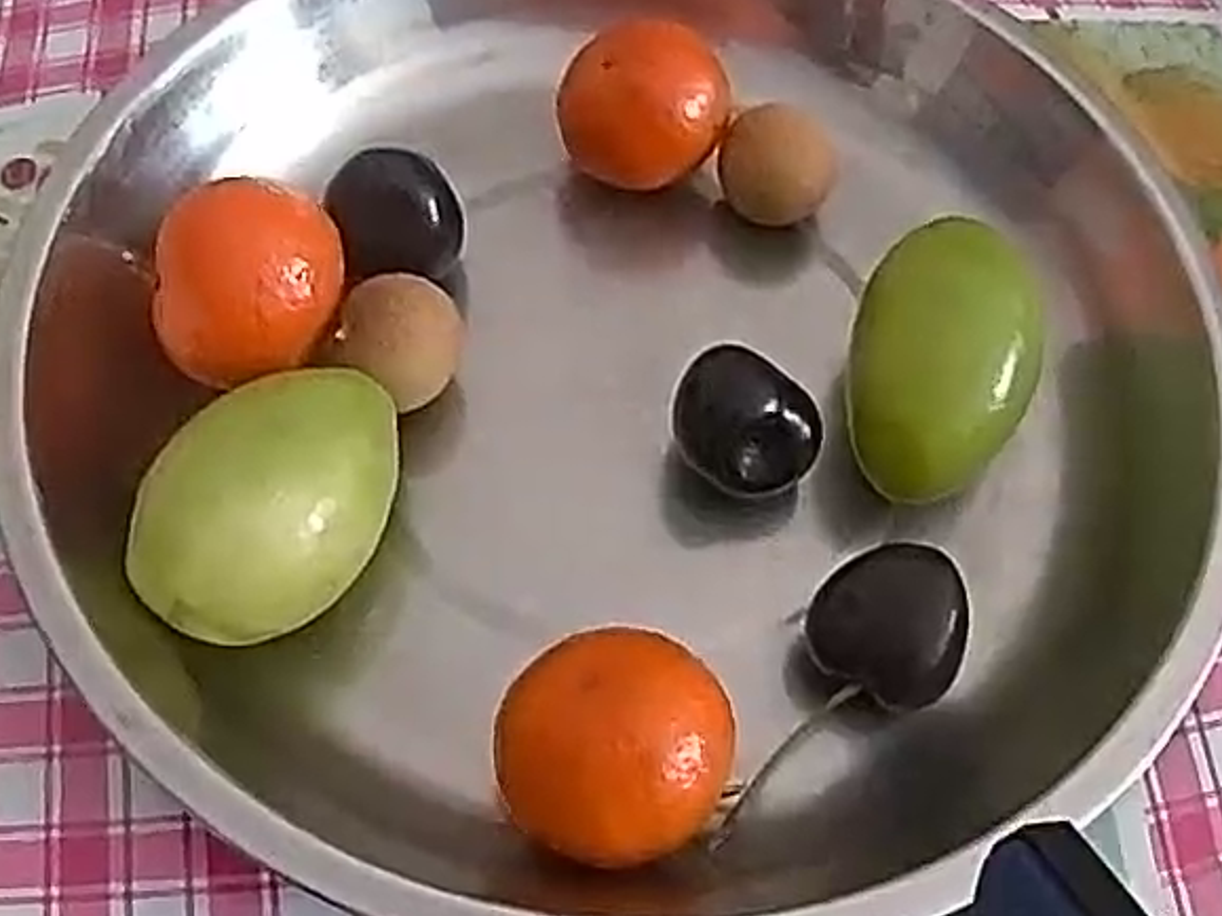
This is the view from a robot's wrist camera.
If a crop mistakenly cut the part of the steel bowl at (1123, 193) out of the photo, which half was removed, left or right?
right
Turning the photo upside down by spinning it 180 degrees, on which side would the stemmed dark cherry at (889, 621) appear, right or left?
left
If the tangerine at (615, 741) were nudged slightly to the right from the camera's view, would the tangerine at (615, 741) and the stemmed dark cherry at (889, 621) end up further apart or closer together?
closer together
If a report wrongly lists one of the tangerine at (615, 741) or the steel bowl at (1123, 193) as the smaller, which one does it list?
the steel bowl
